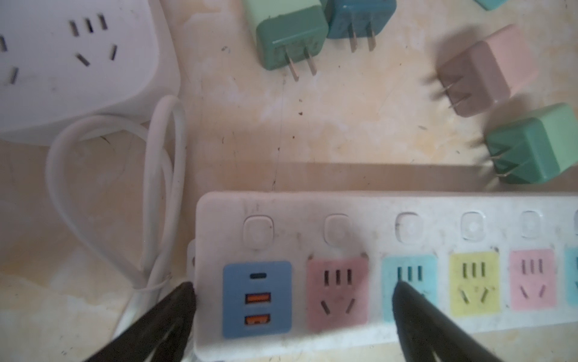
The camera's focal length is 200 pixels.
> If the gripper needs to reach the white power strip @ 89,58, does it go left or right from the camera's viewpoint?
left
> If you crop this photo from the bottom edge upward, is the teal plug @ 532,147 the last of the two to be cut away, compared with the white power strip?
no
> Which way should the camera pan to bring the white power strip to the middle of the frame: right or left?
left
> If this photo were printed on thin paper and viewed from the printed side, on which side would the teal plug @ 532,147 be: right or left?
right
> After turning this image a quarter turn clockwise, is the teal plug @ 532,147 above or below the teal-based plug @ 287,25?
below
